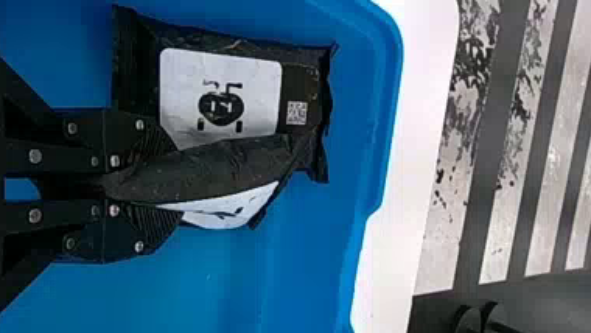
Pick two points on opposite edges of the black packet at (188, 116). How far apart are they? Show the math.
Actual size ≈ 12.5 cm
Edges: (112, 102), (323, 142)
Apparent size = √((323 - 112)² + (142 - 102)²) = 215 px
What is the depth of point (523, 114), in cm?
219.9
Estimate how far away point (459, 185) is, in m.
1.86
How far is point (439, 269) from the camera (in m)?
1.85
